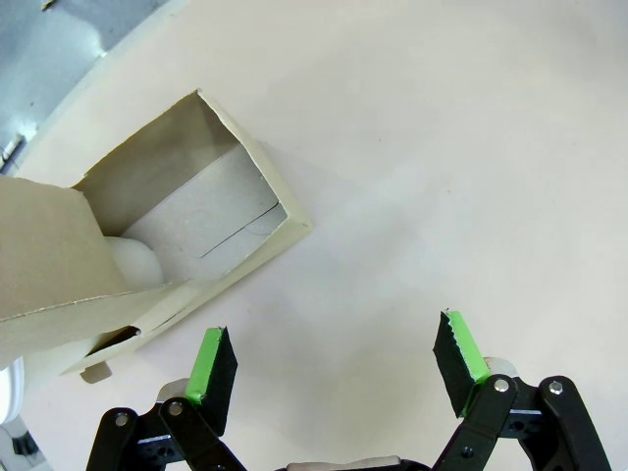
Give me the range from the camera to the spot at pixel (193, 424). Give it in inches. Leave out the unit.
3.2

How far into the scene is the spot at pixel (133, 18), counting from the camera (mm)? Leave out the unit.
279

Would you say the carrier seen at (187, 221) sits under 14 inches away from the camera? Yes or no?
Yes.

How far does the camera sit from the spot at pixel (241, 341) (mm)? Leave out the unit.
245

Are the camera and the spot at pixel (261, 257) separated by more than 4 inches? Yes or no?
Yes.

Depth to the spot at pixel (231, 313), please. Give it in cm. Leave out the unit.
24.7

